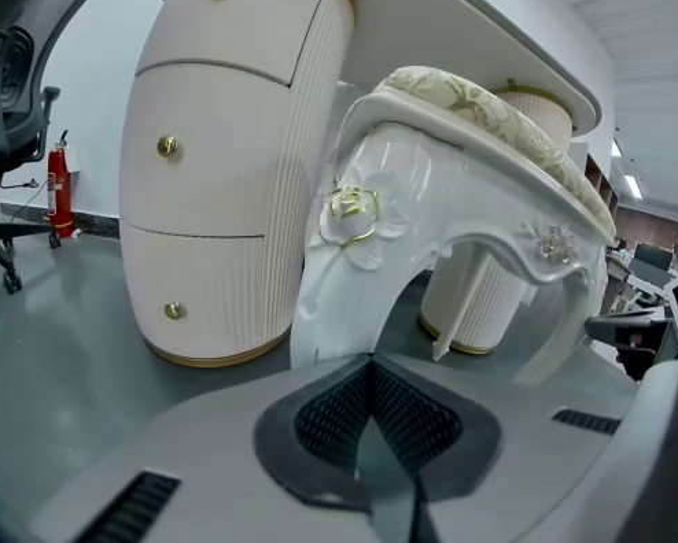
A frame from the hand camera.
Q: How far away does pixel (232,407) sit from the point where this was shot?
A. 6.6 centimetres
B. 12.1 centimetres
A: A. 6.6 centimetres
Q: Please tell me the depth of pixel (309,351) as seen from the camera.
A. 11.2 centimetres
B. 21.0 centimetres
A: A. 11.2 centimetres
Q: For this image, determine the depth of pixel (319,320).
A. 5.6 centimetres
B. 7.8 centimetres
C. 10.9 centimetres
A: C. 10.9 centimetres
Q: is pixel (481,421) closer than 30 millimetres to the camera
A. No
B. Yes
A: A. No
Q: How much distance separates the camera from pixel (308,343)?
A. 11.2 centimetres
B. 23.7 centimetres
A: A. 11.2 centimetres
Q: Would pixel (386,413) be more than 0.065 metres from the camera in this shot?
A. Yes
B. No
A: A. Yes
